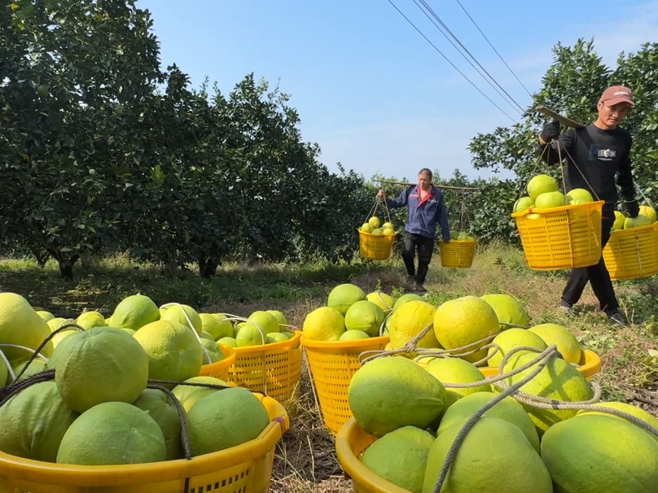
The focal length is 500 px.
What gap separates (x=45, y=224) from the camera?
235 inches

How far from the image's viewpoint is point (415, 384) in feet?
4.29

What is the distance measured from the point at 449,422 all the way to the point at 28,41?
6750 millimetres

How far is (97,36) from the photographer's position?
667cm

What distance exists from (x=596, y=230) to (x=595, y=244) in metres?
0.12

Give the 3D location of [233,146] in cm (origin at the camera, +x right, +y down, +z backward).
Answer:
(-225, -234, -1164)

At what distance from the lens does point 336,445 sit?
1.21m

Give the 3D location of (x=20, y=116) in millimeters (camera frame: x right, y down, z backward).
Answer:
(-3647, -1538, -5677)

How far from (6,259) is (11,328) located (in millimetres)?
28421

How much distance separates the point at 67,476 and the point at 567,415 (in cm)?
117

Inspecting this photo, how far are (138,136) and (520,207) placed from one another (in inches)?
202

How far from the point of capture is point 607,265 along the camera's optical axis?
5166mm

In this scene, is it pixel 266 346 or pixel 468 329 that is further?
pixel 266 346

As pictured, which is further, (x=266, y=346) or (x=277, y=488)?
(x=266, y=346)

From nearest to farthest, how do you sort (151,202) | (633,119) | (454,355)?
1. (454,355)
2. (151,202)
3. (633,119)

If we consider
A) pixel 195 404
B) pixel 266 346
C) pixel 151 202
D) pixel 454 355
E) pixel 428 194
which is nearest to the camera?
pixel 195 404

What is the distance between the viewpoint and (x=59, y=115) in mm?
5973

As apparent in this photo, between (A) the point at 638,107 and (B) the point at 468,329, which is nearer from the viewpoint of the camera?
(B) the point at 468,329

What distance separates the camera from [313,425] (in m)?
2.86

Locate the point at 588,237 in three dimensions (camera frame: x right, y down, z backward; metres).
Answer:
(1.98, -0.07, -4.03)

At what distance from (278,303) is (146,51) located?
4.19m

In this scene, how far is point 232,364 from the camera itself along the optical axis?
2357mm

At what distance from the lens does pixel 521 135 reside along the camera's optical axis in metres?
10.2
